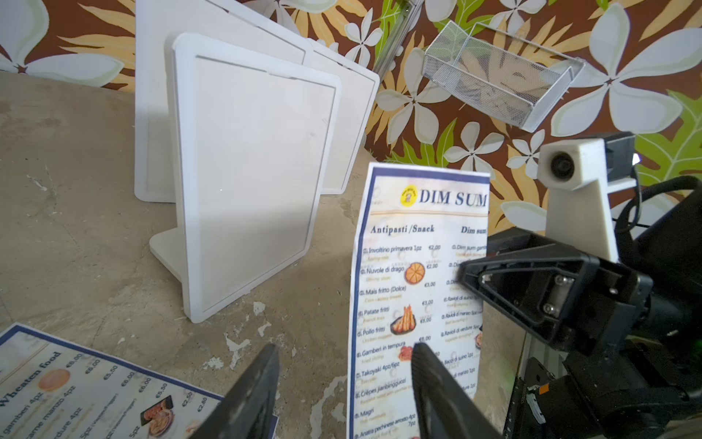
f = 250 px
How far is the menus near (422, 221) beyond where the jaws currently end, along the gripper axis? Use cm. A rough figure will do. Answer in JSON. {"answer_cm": 8}
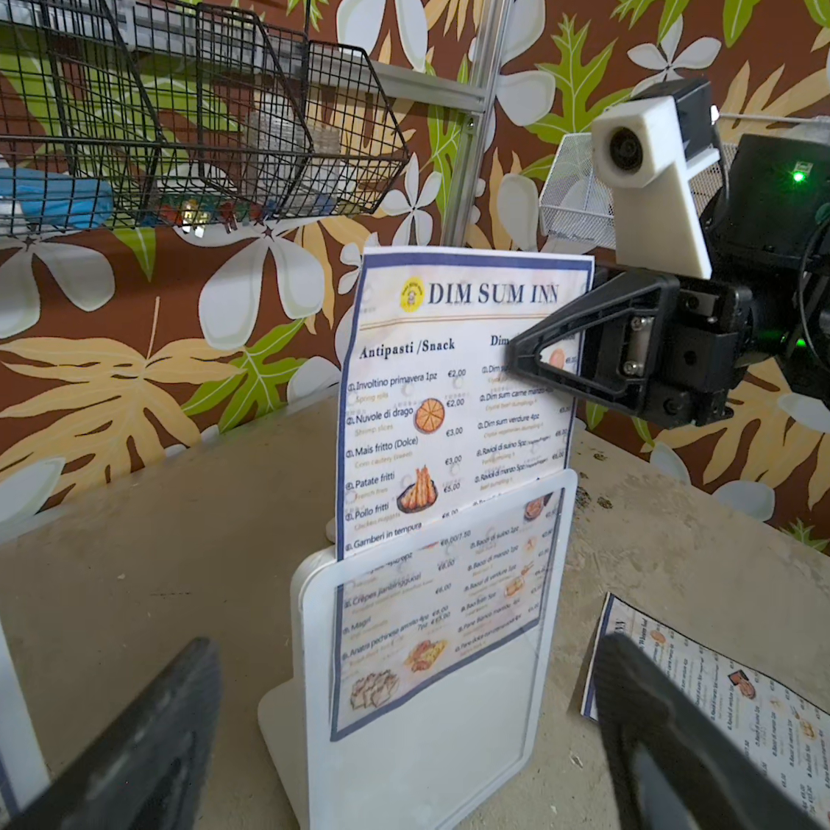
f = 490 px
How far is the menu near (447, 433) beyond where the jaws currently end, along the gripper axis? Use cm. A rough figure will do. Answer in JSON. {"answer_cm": 12}
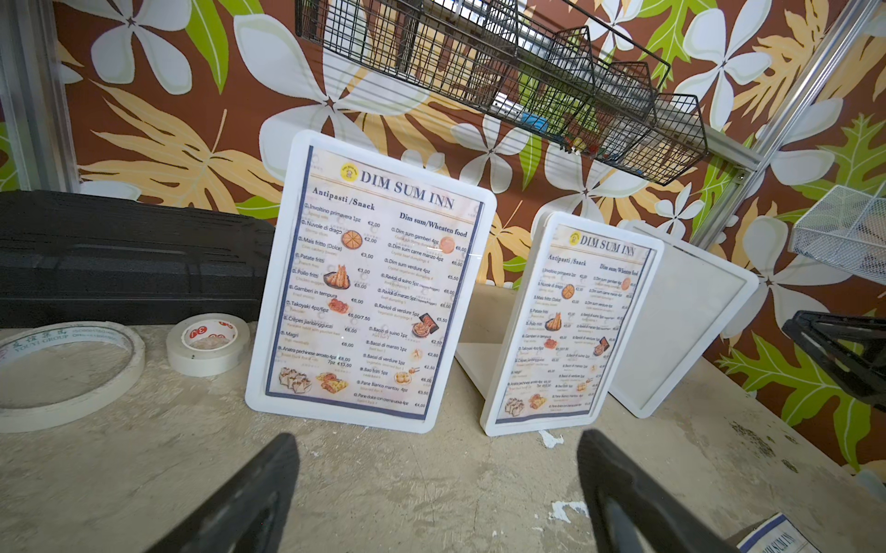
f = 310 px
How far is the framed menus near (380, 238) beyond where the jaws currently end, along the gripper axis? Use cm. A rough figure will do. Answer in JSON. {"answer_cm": 18}
